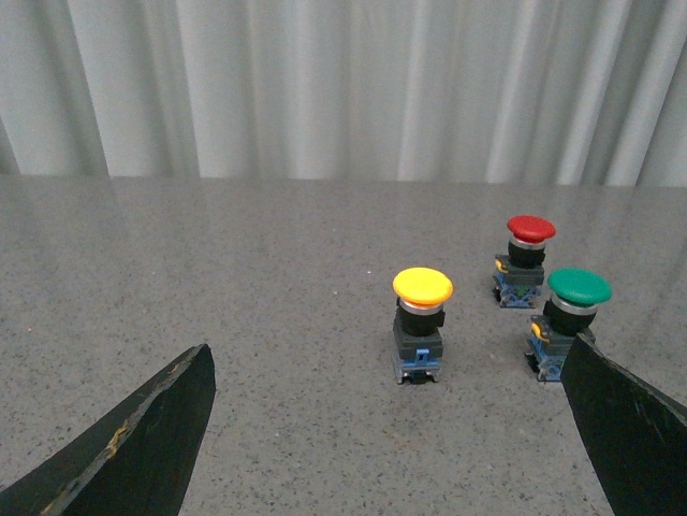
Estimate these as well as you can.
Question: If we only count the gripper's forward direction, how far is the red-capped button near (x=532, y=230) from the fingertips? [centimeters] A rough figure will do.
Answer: About 24 cm.

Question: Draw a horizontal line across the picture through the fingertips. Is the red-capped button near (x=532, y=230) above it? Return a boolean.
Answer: True.

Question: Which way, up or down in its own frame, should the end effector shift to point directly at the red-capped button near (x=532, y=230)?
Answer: In the tool frame, pointing straight at the red-capped button near (x=532, y=230) requires the gripper to move down.

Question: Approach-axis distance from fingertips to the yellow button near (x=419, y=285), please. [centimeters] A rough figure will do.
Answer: Something like 15 cm.

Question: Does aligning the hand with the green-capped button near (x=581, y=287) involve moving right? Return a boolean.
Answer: true

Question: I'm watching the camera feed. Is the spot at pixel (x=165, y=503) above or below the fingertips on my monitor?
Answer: In the picture, the spot at pixel (x=165, y=503) is below the fingertips.

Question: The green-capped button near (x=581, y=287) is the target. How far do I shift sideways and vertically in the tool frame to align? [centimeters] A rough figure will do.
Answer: The gripper should go 14 cm right and 8 cm down.

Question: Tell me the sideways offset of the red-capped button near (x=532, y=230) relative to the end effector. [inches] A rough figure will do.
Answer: Something like 6 in right.

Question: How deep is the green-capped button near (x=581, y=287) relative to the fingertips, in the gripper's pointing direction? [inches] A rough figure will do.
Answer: 6 in or so.

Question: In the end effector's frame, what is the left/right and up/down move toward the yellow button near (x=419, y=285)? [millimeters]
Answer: The sideways and vertical offset from the gripper's axis to the yellow button near (x=419, y=285) is 40 mm right and 80 mm down.

